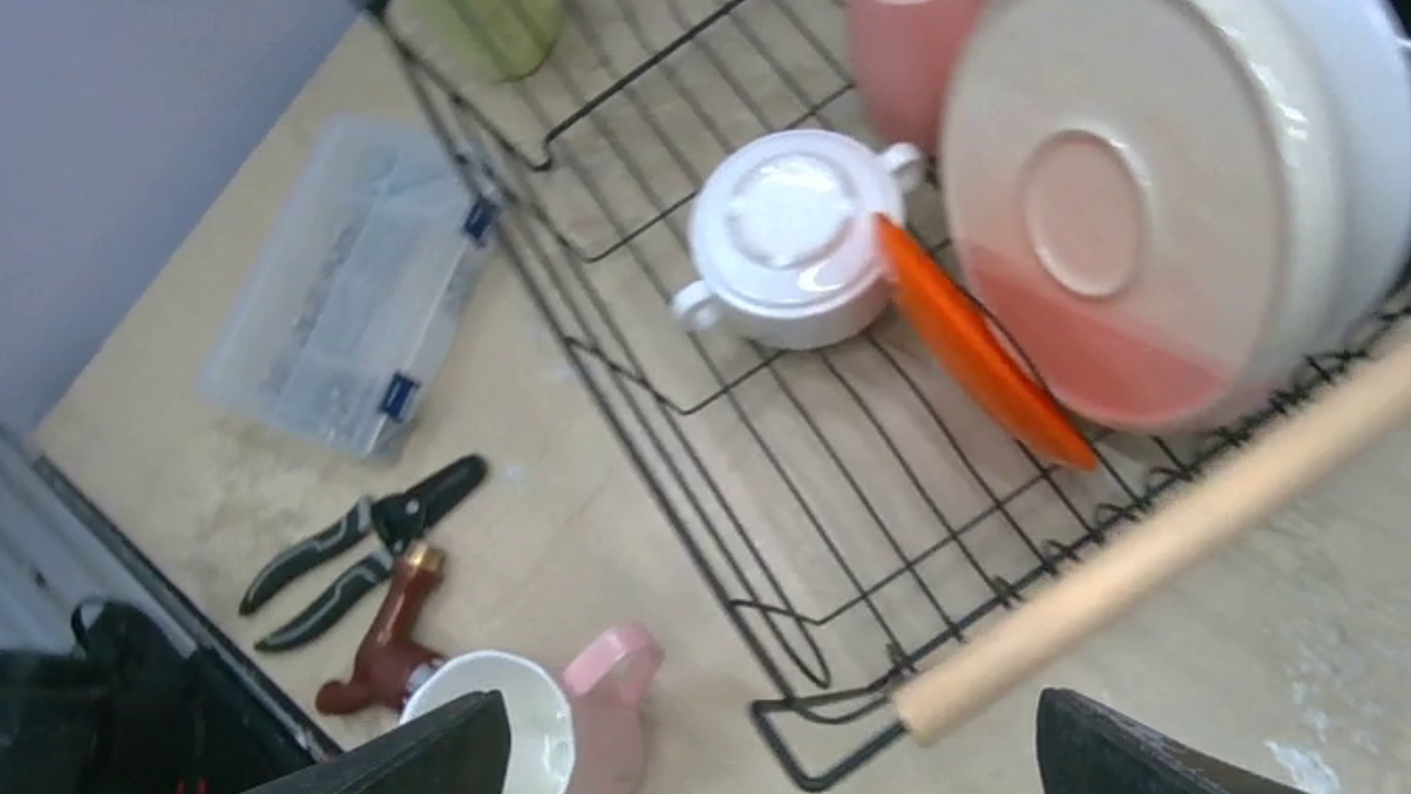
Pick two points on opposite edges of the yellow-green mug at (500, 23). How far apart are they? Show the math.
True size ≈ 8.9 cm
Opposite edges: (419, 23), (562, 23)
Size in pixels = 562 - 419 = 143 px
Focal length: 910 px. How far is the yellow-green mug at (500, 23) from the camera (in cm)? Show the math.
Depth = focal length × true size / size in pixels = 910 × 8.9 / 143 = 56.6 cm
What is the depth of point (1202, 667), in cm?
42.1
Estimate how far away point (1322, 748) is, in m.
0.40
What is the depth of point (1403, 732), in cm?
39.5
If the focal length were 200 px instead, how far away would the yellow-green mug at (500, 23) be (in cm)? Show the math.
Depth = focal length × true size / size in pixels = 200 × 8.9 / 143 = 12.4 cm
